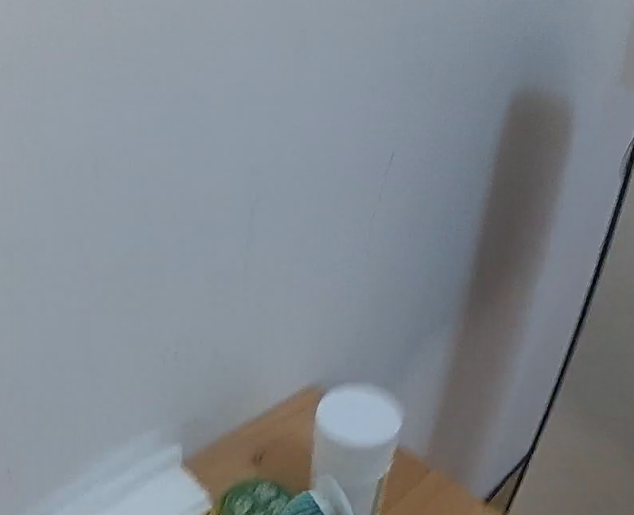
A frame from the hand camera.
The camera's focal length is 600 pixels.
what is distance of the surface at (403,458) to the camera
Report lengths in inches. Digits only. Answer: 13.6
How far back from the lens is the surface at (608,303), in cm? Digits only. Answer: 41.4
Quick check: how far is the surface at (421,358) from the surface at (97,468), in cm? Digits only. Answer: 30.7
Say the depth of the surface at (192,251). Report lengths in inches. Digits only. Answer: 11.4
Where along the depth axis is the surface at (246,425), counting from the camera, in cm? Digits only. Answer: 36.6
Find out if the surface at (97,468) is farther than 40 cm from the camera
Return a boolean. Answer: false
